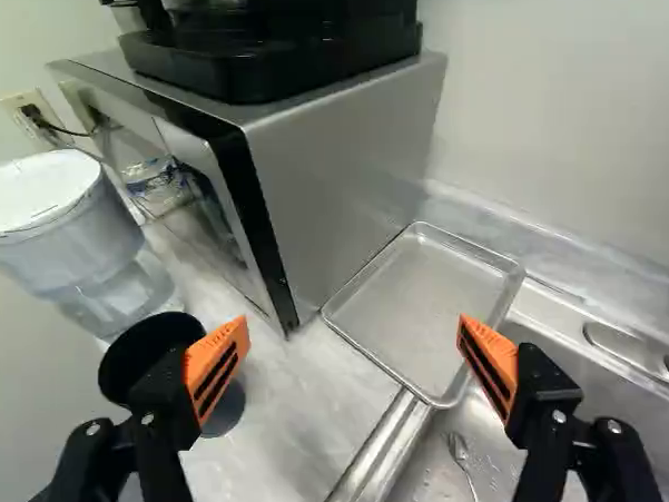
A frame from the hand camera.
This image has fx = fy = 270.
> Depth reading at the spoon @ (x=460, y=453)?
17.8in
> Compare the depth of the microwave @ (x=347, y=174) and the shallow metal tray @ (x=423, y=301). Which is farther?
The shallow metal tray
> Please report how much more distance separates the camera from the spot at (x=394, y=375) than from the spot at (x=196, y=131).
6.3in
> is the black coffee machine @ (x=273, y=39) behind the spot at (x=104, y=240) depth-wise
Write 1 for yes and 0 for no.
0
> Depth estimate for the spot at (x=118, y=166), please.
26.3in
> what depth is the spot at (x=444, y=37) at
16.4in
> Taking depth into account, what's the distance between the shallow metal tray @ (x=423, y=301) and the black coffee machine @ (x=273, y=39)?
16.4in
> From where this photo was taken, how far away is the spot at (x=597, y=288)?
16.7in
